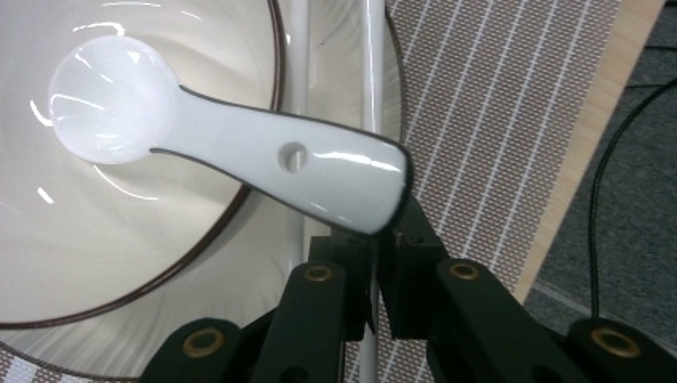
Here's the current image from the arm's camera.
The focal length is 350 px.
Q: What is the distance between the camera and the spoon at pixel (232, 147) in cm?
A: Close to 7.1 centimetres.
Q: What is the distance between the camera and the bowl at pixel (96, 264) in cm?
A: Close to 10.8 centimetres.
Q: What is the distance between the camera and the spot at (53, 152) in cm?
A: Close to 12.3 centimetres.
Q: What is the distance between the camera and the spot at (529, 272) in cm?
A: Close to 16.2 centimetres.
